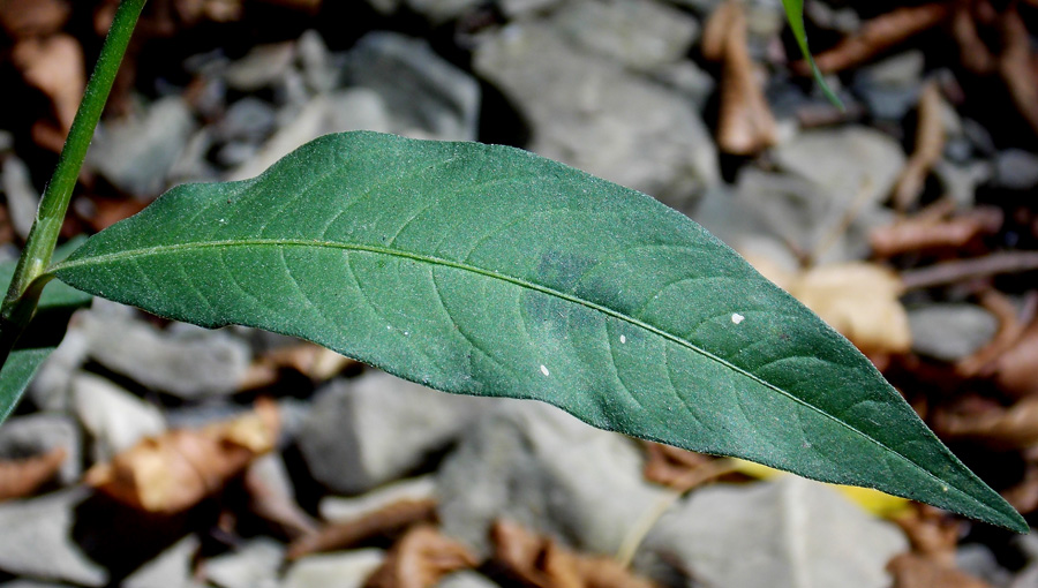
1. Next, the distance between the gray stone at x=601, y=114 and the curled dead leaf at x=187, y=461.
3.6 inches
2. What's the depth of the gray stone at x=601, y=114 in this frame?
7.3 inches
